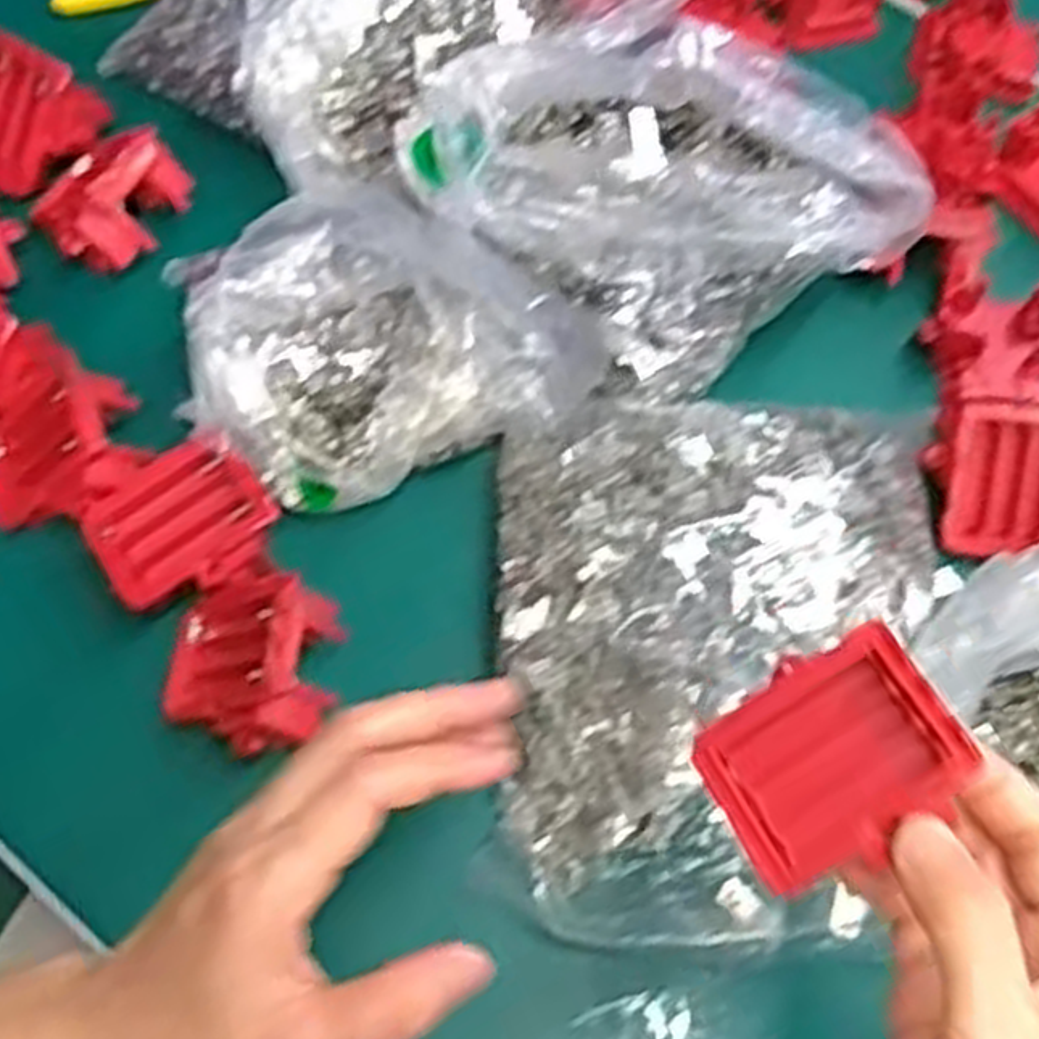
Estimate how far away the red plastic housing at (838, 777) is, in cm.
34.6
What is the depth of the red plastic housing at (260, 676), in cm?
47.5
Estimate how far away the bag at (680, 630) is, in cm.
48.4
